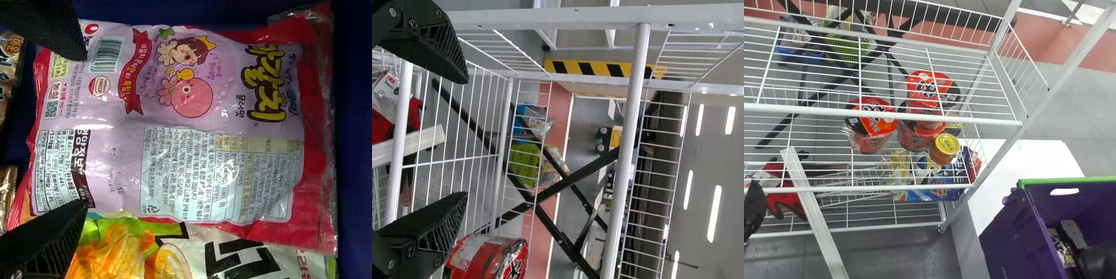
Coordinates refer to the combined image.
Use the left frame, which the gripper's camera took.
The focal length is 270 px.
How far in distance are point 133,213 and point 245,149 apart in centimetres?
8.2

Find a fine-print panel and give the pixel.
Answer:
[205, 179]

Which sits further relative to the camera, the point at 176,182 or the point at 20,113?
the point at 20,113

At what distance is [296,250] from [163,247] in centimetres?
9.2

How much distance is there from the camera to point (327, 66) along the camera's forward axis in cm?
18.3

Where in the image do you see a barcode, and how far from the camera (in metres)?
(106, 55), 0.181 metres

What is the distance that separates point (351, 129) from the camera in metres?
0.176

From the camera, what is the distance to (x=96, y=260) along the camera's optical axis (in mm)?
189

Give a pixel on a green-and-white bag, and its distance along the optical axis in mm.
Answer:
[266,266], 178 mm

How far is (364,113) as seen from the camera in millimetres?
162

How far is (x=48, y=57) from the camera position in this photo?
196mm

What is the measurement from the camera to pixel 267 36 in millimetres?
199

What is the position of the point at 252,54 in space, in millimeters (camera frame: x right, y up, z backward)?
(44, 57, -175)

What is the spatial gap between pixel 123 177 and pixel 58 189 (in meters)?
0.044

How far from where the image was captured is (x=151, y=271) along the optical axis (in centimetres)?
17.9

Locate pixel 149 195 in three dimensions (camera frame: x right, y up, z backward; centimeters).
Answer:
(-2.2, -3.4, -16.6)

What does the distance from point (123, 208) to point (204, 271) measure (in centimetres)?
6.8

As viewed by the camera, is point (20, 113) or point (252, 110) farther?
point (20, 113)

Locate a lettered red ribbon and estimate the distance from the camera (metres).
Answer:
(135, 71), 0.176 metres

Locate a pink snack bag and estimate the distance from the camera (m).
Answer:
[211, 120], 0.166 m

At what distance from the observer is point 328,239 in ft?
0.580

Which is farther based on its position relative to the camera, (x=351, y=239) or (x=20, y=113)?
(x=20, y=113)
